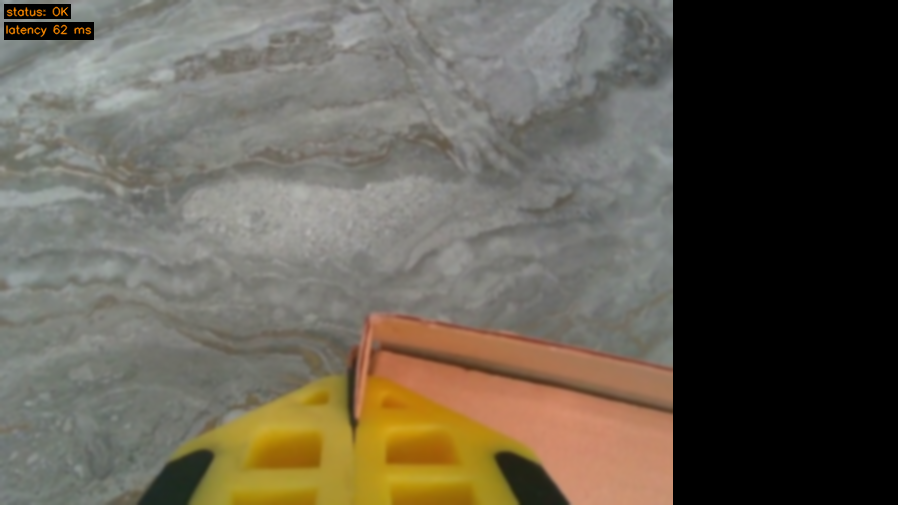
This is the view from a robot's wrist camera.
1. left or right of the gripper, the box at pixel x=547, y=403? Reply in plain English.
To center on the box at pixel x=547, y=403, the arm must translate right.
